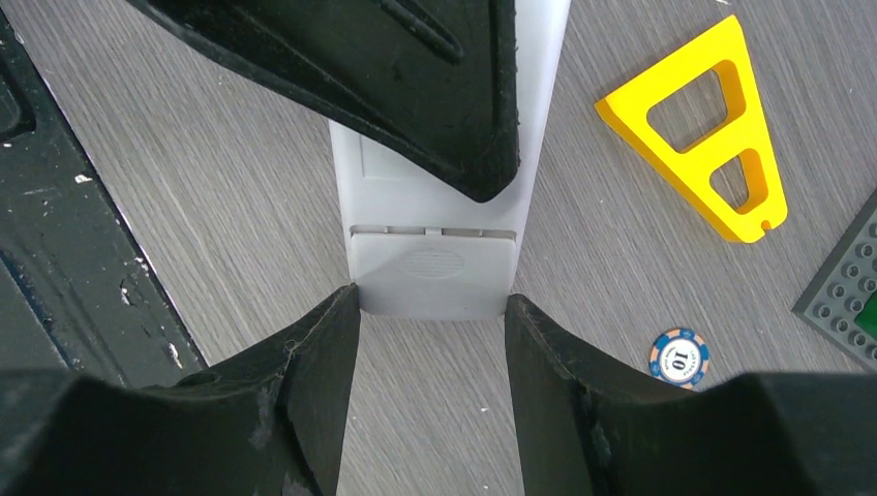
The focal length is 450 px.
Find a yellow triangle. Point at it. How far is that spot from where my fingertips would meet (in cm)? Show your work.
Where the fingertips would meet: at (431, 300), depth ≈ 14.9 cm
Yellow triangle: at (714, 52), depth ≈ 26.2 cm
Forward = object depth - fingertip depth = 26.2 - 14.9 = 11.3 cm
Right of the fingertips ≈ 16.5 cm
Down from the fingertips ≈ -13.4 cm
Straight-line distance = √(forward² + right² + down²) = √(11.3² + 16.5² + (-13.4)²) = 24.1 cm
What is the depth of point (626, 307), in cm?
28.0
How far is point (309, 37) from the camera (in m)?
0.082
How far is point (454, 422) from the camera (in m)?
0.271
